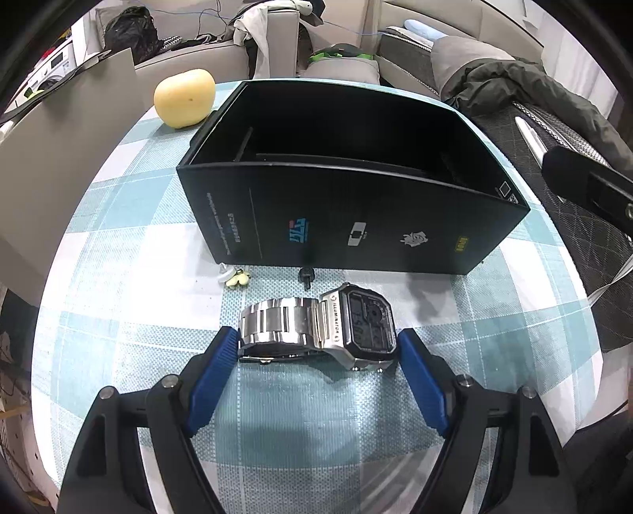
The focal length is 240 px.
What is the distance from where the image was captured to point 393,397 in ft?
0.362

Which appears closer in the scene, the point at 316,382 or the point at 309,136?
the point at 316,382

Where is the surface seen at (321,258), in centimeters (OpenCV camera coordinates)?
(0.3, -0.6, 13.5)

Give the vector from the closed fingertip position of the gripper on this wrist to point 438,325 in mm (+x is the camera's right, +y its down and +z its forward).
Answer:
(74, -1, 2)

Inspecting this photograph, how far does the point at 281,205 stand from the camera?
0.100 m

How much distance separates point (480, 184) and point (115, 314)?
255 mm

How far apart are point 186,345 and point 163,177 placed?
0.156m

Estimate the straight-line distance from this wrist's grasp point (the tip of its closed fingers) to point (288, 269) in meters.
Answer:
0.040

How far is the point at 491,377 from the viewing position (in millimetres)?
116

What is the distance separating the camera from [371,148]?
0.190 meters

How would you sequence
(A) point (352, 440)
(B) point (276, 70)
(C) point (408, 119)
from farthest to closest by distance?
(B) point (276, 70)
(C) point (408, 119)
(A) point (352, 440)

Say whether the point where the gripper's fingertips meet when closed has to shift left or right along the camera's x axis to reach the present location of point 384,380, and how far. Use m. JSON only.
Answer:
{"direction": "right", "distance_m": 0.036}

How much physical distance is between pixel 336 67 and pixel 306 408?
4.902 feet

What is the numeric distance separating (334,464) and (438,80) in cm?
98.0

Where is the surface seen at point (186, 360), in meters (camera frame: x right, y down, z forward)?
(-0.069, 0.048, 0.110)

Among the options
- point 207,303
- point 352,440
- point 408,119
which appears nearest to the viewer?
point 352,440

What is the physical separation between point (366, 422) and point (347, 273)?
0.086m

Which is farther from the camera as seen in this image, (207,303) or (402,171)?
(402,171)

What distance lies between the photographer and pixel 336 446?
3.78 inches

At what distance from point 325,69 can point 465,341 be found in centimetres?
145.6

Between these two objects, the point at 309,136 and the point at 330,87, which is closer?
the point at 330,87

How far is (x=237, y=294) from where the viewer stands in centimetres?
13.2

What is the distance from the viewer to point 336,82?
342 millimetres

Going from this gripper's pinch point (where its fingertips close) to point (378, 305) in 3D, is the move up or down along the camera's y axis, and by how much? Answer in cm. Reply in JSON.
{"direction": "up", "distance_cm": 1.8}

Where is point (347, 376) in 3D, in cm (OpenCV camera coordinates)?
(1.6, 5.4, 11.5)

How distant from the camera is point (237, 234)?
116mm

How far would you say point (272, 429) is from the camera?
0.098 m
